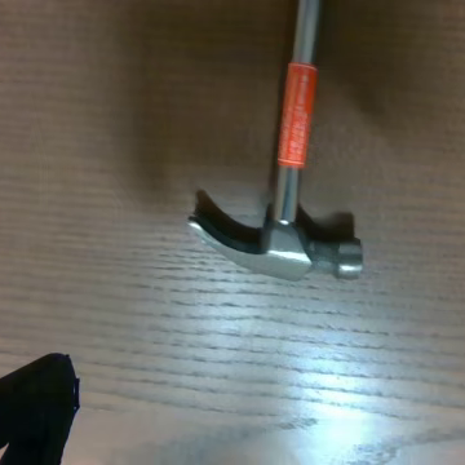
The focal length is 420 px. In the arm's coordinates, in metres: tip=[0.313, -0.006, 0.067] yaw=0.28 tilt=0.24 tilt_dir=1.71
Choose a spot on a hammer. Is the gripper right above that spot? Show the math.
Hammer: pixel (273, 249)
Spot straight below the gripper: (272, 283)
Gap right in the image ≈ 0.000 m
Gap up in the image ≈ 0.015 m
Image right, in the arm's axes = (cos(yaw), sin(yaw)) = (cos(0.28), sin(0.28)) = (0.961, 0.276)
Image up, in the arm's axes = (-sin(yaw), cos(yaw)) = (-0.276, 0.961)
Move = gap right × image right + gap up × image up = 0.000 × (0.961, 0.276) + 0.015 × (-0.276, 0.961) = (-0.004, 0.014) m
Goal = tip + move = (0.313, -0.006) + (-0.004, 0.014) = (0.309, 0.008) m
Distance to move = √((-0.004)² + 0.014²) = 0.015 m
Lined up (within 0.02 m)? 0.015 < 0.02, so yes
